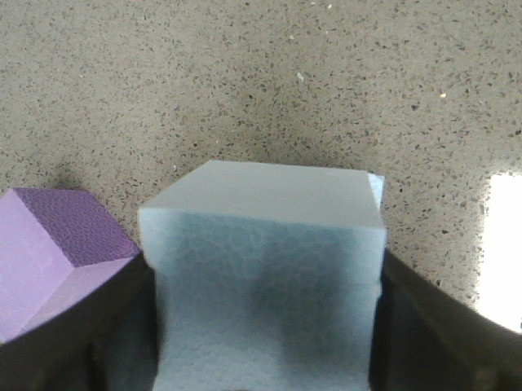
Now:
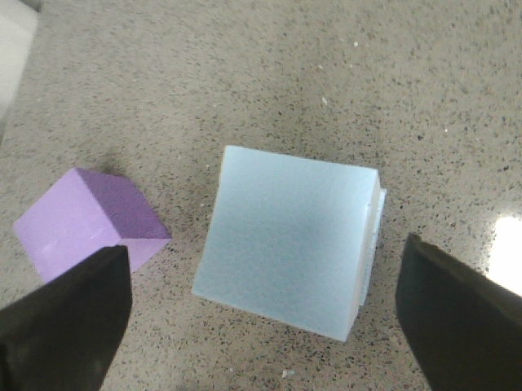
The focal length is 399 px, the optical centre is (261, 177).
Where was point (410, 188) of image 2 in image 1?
[409, 167]
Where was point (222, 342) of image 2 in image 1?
hidden
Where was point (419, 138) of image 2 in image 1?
[414, 107]
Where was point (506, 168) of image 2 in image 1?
[518, 132]
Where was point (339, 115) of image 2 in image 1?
[319, 91]
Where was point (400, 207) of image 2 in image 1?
[400, 190]
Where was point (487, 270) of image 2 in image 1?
[508, 253]
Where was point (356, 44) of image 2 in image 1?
[329, 6]
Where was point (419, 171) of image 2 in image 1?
[417, 146]
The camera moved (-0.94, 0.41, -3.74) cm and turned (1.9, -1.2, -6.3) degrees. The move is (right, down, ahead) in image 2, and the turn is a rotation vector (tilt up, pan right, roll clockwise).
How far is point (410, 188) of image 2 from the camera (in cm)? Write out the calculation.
Match in image 1: (409, 167)
Lens distortion: small
Corrected for the turn = (409, 167) rotated by (-1.9, 1.2, 6.3) degrees = (418, 197)
Parallax in y = 197 - 188 = 9 px, too small to triangulate
Estimated depth ~ 25.0 cm
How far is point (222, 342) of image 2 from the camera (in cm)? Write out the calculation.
Match in image 1: hidden, so can't triangulate
Estimated depth ~ 27.0 cm
